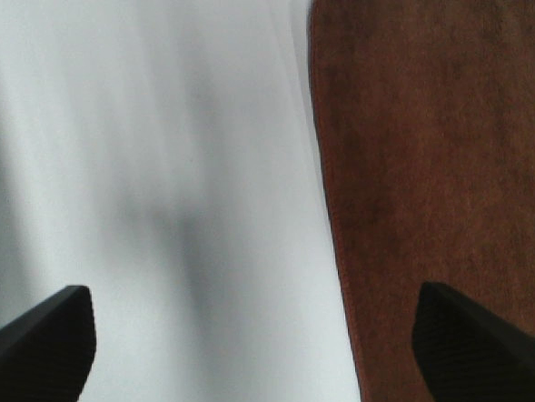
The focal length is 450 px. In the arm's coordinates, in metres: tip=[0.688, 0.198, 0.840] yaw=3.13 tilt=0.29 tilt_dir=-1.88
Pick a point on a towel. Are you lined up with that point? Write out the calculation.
Towel: at (440, 164)
Where the gripper would land: (231, 241)
Error right in the picture ≈ 0.109 m
Error up in the picture ≈ 0.041 m
Picture right, in the arm's axes = (cos(yaw), sin(yaw)) = (cos(3.13), sin(3.13)) = (-1.000, 0.012)
Picture up, in the arm's axes = (-sin(yaw), cos(yaw)) = (-0.012, -1.000)
Move = error right * picture right + error up * picture up = 0.109 * (-1.000, 0.012) + 0.041 * (-0.012, -1.000) = (-0.109, -0.040) m
Goal = tip + move = (0.688, 0.198) + (-0.109, -0.040) = (0.579, 0.158) m
Length of the move = sqrt((-0.109)^2 + (-0.040)^2) = 0.116 m
Lined up (within 0.02 m)? 0.116 >= 0.02, so no
